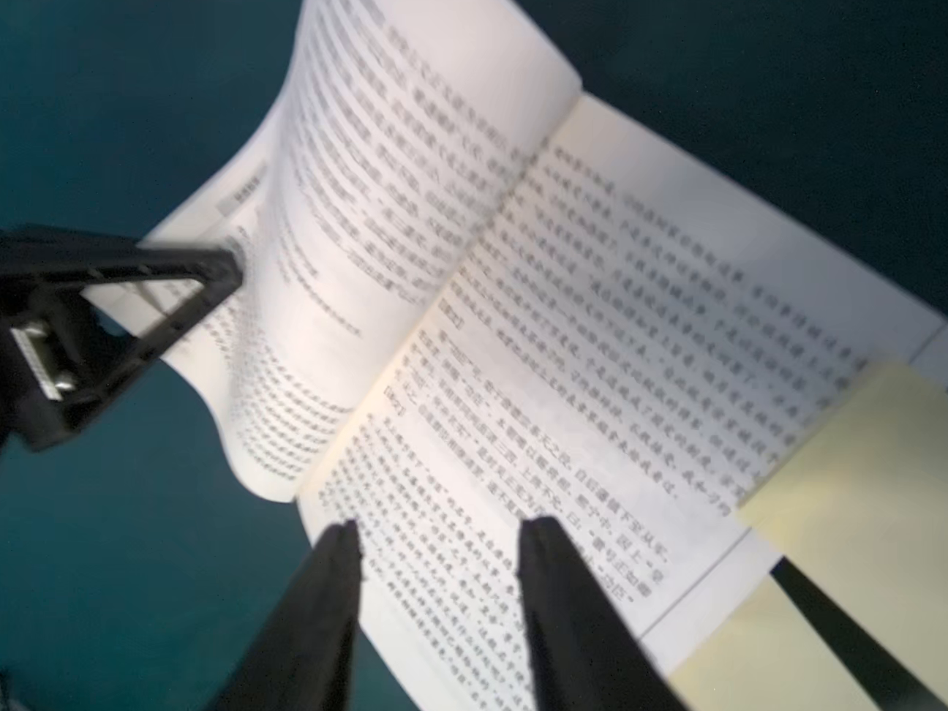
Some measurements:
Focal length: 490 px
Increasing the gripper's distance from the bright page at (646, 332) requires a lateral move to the left.
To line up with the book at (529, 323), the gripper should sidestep right.
